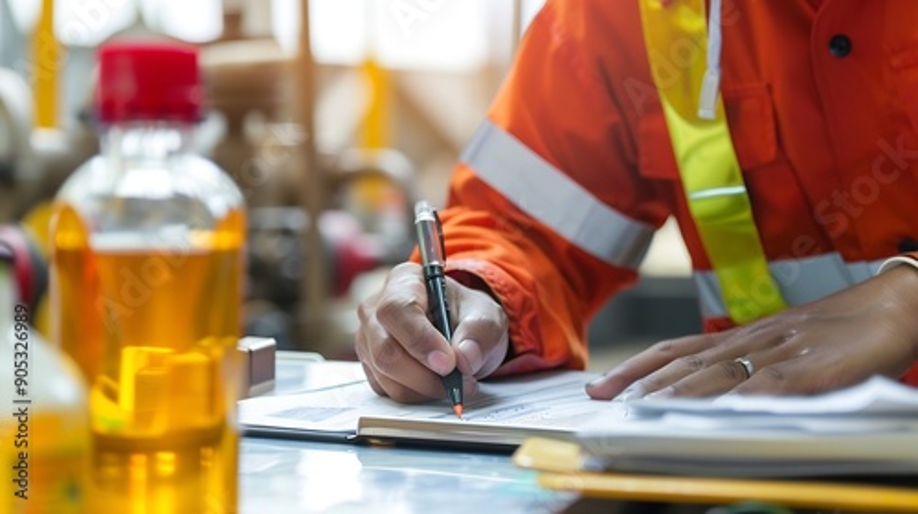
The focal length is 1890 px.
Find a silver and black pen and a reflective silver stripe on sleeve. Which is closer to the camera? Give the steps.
Silver and black pen: at (437, 289), depth ≈ 111.9 cm
Reflective silver stripe on sleeve: at (555, 199), depth ≈ 132.4 cm
Comparison: 111.9 < 132.4
Answer: silver and black pen
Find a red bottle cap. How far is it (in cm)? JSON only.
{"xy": [147, 81], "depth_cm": 77.4}
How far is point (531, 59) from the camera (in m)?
1.360
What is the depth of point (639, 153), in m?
1.352
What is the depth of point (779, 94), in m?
1.265
